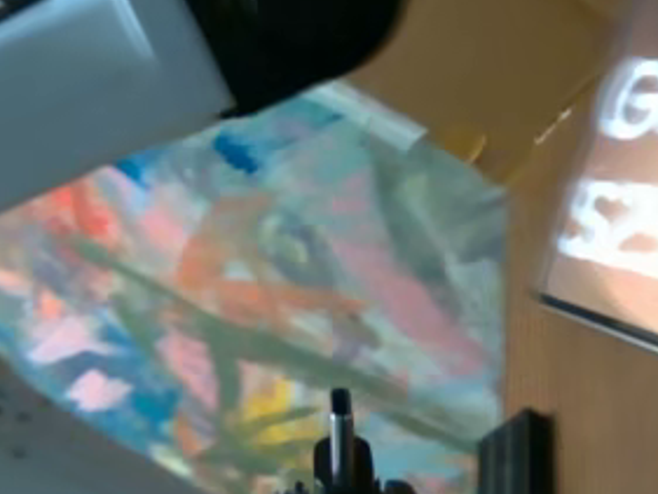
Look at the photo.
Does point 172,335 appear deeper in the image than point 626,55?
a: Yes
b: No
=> a
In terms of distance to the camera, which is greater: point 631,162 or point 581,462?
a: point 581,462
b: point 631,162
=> a
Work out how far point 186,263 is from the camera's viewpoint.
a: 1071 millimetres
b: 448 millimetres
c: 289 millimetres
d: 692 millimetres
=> a
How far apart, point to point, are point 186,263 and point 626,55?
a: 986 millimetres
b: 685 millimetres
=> a
